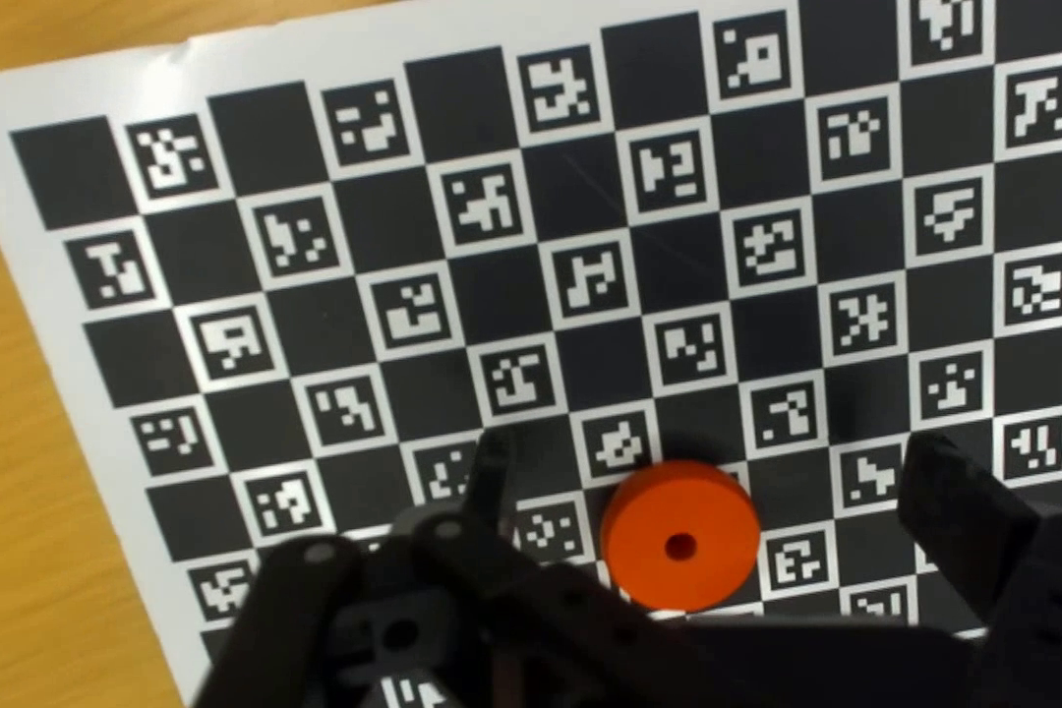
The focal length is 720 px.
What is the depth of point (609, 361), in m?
0.164
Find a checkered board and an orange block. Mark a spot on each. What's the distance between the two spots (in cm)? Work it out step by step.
Checkered board: pixel (602, 358), depth ≈ 16.4 cm
Orange block: pixel (679, 505), depth ≈ 16.4 cm
Gap across the image ≈ 3.8 cm
Depth gap = 16.4 − 16.4 = 0.0 cm
Distance = √(gap across the image² + depth gap²) = √(3.8² + 0.0²) = 3.8 cm
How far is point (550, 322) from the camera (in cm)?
16.1
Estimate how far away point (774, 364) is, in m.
0.166
